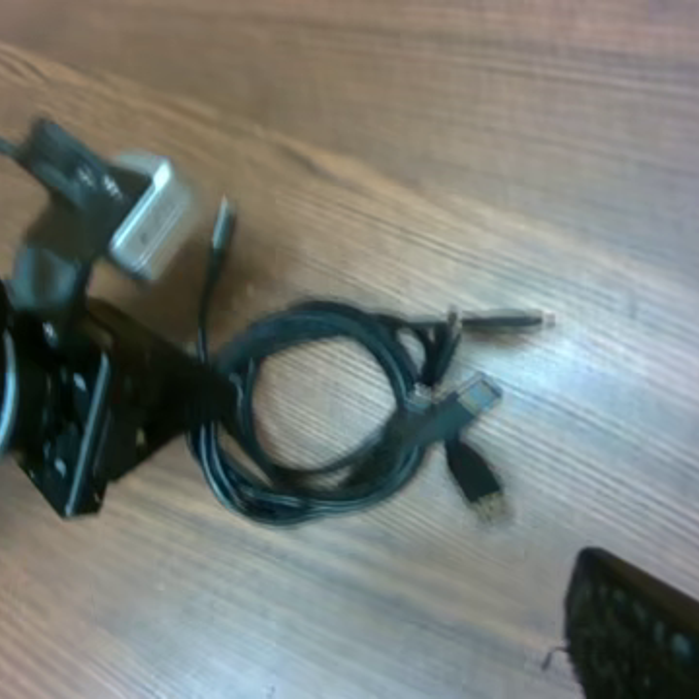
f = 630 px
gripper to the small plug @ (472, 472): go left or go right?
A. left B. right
B
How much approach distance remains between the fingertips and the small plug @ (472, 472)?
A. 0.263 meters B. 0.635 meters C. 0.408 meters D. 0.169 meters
D
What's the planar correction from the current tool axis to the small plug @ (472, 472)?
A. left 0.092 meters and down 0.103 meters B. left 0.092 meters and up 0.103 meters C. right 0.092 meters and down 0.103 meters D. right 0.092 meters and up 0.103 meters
C
